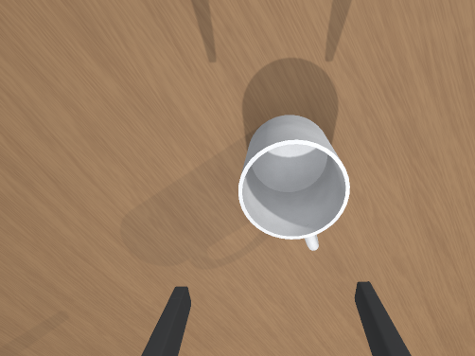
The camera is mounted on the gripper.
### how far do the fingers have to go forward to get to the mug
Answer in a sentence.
Ignoring sideways offset, the mug is ahead of the fingertips along the tool axis by 6.7 in.

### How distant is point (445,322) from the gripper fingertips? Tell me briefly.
Distance from the fingertips to point (445,322): 15.3 in.

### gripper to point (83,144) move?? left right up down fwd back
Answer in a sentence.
To touch point (83,144), the robot must shift its gripper 7.4 in left, 0.6 in up and 7.1 in forward.

